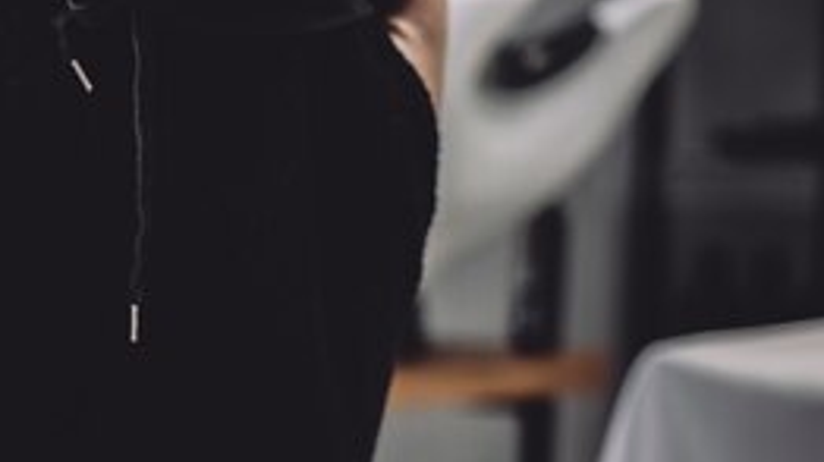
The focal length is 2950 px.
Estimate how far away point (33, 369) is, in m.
1.12
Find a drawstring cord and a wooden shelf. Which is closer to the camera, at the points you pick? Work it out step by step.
Drawstring cord: at (136, 136), depth ≈ 112.3 cm
Wooden shelf: at (495, 378), depth ≈ 259.2 cm
Depths: 112.3 < 259.2
Closer to the camera: drawstring cord
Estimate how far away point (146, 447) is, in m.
1.15
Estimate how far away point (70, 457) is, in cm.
113.0
